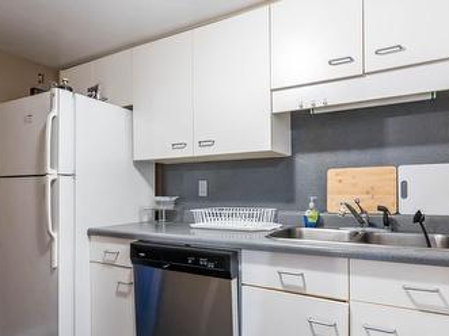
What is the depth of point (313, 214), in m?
1.757
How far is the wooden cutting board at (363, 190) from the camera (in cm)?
168.7
